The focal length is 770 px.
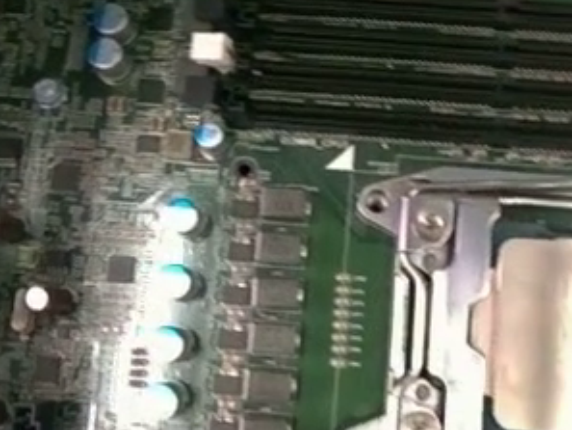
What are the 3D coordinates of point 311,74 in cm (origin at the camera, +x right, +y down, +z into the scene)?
(0.6, -3.4, 18.6)

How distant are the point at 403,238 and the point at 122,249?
66 mm

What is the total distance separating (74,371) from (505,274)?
10.0 centimetres

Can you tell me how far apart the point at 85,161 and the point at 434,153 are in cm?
8.4

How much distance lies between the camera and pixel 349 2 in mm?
187

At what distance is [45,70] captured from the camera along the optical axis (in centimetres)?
19.2

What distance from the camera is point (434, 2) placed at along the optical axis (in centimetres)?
18.5

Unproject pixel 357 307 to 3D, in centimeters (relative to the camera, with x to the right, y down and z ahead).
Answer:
(1.7, 2.1, 17.7)

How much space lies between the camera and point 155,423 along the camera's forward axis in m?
0.18

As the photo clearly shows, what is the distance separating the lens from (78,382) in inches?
7.04

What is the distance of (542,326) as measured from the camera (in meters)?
0.17

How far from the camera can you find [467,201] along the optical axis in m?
0.17

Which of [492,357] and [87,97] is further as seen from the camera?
[87,97]

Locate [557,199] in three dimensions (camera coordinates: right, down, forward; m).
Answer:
(0.064, -0.004, 0.174)

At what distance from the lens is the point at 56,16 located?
19.5 centimetres

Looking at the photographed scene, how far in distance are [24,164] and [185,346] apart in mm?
60

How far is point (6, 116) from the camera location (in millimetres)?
191

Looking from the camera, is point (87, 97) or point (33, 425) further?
point (87, 97)

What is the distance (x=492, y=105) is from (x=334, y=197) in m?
0.04
